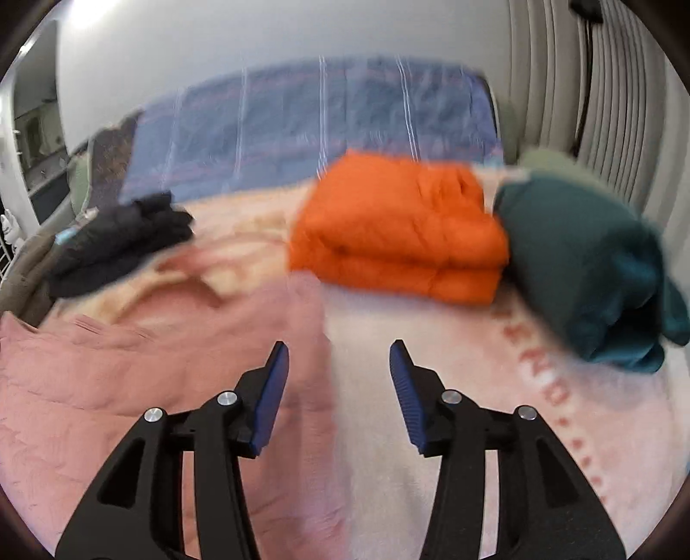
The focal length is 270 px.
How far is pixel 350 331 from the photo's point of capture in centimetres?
23.9

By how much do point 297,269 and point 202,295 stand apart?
0.13 m

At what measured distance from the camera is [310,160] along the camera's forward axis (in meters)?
0.83

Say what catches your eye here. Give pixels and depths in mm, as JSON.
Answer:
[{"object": "blanket", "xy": [431, 328], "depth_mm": 230}, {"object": "blue plaid cover", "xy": [328, 116], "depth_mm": 825}]

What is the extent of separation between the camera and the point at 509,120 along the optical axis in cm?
86.5

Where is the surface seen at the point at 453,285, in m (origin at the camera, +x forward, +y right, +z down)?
(0.233, 0.105, 0.005)

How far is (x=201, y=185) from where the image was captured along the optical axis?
83.3 cm

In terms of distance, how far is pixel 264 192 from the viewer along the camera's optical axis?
2.099ft

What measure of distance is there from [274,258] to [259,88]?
0.89 m

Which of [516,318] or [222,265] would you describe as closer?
[516,318]

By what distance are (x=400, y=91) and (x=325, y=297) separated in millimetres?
943

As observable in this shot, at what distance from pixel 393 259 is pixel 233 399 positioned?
0.630 ft

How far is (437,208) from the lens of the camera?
25.0cm

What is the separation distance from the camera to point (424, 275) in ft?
0.79

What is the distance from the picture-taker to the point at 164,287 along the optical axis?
28.9 cm

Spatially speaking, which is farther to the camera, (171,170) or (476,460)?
(171,170)

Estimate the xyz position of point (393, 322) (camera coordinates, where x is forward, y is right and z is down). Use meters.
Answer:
(0.239, 0.047, 0.039)

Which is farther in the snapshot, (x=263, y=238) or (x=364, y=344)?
(x=263, y=238)
